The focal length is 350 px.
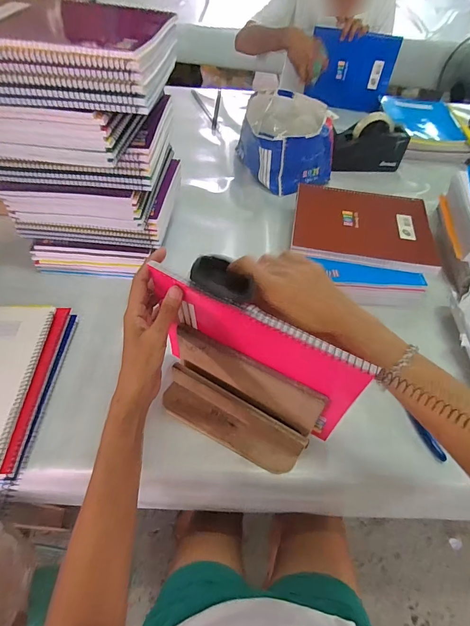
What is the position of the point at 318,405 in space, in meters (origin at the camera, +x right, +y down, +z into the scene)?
(0.094, 0.104, 0.392)

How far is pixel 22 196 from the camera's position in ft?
1.742

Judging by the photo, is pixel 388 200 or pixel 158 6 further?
pixel 158 6

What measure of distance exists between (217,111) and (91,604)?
3.571 feet

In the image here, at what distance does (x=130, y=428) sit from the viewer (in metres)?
0.347

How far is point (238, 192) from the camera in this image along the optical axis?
785 mm

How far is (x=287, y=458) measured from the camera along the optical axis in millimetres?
441

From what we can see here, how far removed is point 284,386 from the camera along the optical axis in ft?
1.312

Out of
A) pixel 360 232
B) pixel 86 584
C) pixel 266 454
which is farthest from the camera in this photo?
pixel 360 232

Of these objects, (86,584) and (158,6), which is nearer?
(86,584)

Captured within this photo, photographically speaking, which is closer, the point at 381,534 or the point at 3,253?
the point at 3,253

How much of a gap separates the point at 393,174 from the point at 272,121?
1.054 ft

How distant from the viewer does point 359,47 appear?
933 millimetres

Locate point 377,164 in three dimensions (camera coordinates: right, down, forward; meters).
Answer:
(0.349, -0.363, 0.851)

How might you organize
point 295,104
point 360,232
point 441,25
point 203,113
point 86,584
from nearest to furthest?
point 86,584
point 360,232
point 295,104
point 203,113
point 441,25

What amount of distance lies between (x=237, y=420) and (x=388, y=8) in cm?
127.6

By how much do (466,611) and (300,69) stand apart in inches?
60.99

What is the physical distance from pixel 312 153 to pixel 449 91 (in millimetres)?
1282

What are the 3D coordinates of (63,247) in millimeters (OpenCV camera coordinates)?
(-305, -117, 618)

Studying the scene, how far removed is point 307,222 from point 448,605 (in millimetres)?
1143

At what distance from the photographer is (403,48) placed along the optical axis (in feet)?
5.376

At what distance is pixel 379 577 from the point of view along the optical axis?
1.001 m

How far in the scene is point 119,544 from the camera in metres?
0.329
